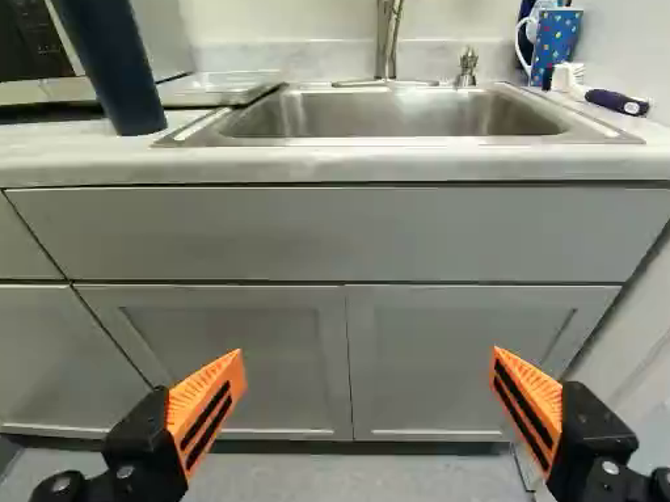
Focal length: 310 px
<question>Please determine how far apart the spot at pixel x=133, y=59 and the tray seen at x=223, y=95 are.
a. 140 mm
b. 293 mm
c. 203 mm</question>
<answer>c. 203 mm</answer>
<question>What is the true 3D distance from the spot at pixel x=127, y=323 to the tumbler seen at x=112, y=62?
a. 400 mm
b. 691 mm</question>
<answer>a. 400 mm</answer>
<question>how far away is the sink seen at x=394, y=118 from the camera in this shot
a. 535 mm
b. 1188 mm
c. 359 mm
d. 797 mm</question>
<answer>d. 797 mm</answer>
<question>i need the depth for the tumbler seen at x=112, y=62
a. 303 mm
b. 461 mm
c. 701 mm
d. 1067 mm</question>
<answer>b. 461 mm</answer>
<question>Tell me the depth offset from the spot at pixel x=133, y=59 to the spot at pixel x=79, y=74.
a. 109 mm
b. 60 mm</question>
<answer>a. 109 mm</answer>
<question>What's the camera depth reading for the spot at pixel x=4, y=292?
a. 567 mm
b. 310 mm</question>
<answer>a. 567 mm</answer>
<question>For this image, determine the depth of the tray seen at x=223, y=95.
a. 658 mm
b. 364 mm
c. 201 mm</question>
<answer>a. 658 mm</answer>
